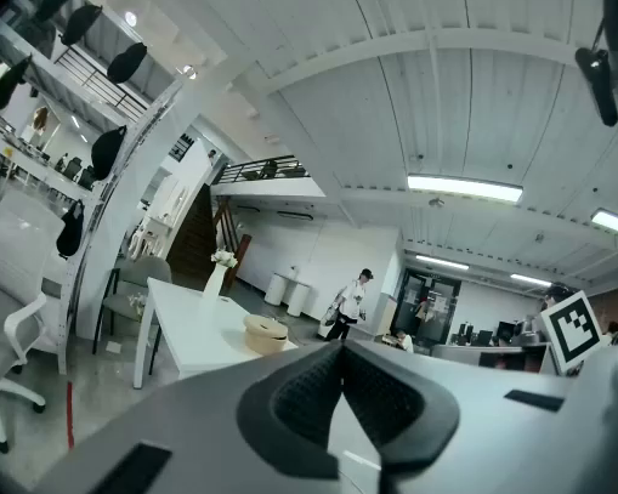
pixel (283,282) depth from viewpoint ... 4.29 m
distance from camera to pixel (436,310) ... 4.34 m
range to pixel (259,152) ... 6.75 m
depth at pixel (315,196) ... 3.46 m
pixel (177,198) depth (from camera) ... 3.34 m
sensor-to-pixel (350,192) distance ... 3.05 m
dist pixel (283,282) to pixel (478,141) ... 4.26 m
